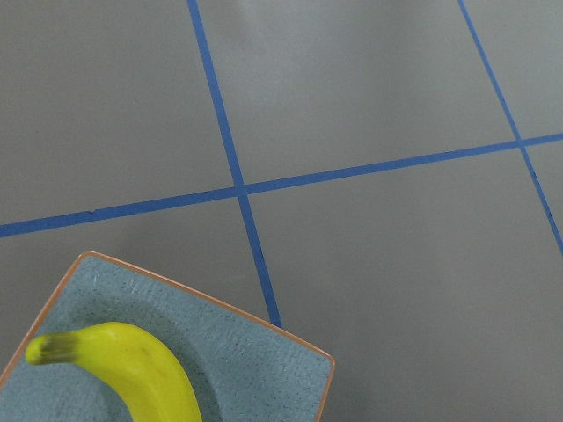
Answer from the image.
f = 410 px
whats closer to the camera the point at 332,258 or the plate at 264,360 plate at 264,360
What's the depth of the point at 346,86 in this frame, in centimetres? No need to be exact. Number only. 48
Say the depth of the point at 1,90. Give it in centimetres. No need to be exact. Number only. 35
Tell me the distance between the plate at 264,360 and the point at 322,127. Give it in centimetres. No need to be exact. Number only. 26
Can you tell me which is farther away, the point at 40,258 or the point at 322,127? point at 322,127
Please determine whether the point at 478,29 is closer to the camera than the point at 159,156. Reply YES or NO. NO.
